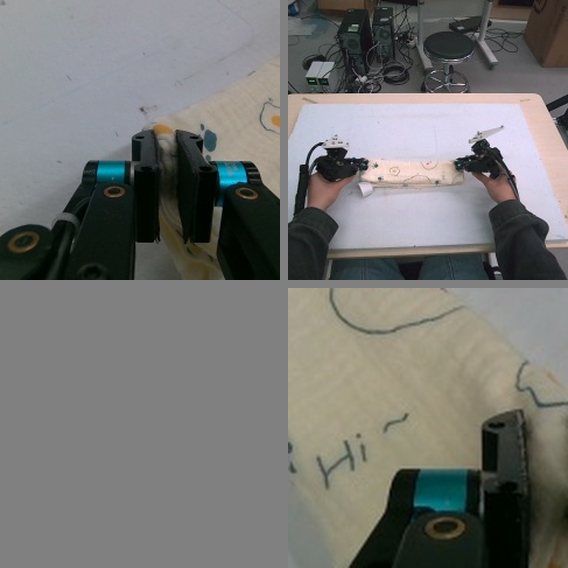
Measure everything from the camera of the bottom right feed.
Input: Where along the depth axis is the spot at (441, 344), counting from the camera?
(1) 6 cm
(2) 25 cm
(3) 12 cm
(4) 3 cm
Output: (3)
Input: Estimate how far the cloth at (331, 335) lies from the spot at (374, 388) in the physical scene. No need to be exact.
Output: 3 cm
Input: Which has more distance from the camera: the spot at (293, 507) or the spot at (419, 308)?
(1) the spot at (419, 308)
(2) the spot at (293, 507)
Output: (2)
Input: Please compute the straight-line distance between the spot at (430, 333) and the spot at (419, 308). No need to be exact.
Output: 1 cm
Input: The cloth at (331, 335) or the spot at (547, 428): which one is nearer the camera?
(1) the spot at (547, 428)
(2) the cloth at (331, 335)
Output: (1)
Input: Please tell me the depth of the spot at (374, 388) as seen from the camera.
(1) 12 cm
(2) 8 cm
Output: (1)
